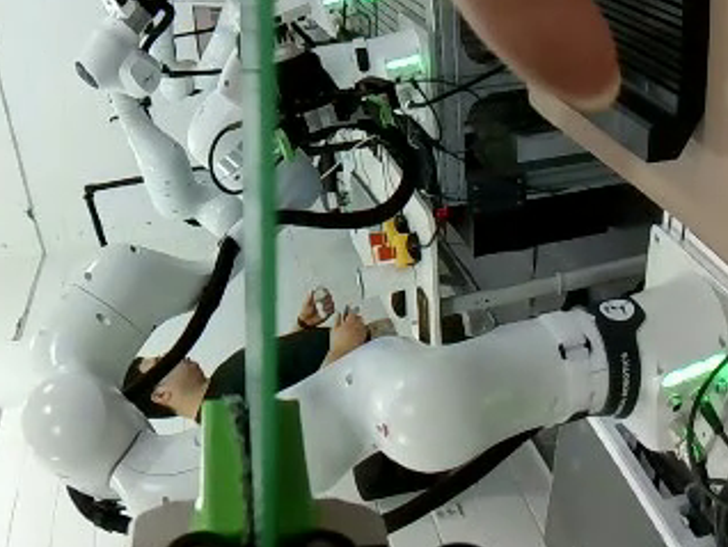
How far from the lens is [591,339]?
81.2cm

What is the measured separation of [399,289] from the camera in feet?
7.41

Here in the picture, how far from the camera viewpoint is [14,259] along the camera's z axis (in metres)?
5.29

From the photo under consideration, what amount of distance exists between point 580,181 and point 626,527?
116.5 centimetres

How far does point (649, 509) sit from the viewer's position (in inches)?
36.94

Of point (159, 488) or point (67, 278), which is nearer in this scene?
point (159, 488)

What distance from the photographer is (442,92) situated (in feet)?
5.77

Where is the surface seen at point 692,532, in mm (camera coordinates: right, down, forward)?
(398, 306, 901)

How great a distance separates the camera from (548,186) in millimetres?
2016

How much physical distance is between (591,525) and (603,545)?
0.126ft

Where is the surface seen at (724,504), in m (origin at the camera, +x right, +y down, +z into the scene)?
(0.367, 0.231, 0.755)

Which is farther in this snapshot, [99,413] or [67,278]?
[67,278]

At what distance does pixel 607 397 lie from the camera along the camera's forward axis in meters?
0.82

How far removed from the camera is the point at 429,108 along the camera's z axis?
182.6 cm

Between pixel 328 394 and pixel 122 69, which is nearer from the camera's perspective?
pixel 328 394

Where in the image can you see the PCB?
[268,230]

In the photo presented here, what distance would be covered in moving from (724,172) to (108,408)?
586 mm

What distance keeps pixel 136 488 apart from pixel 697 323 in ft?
1.93
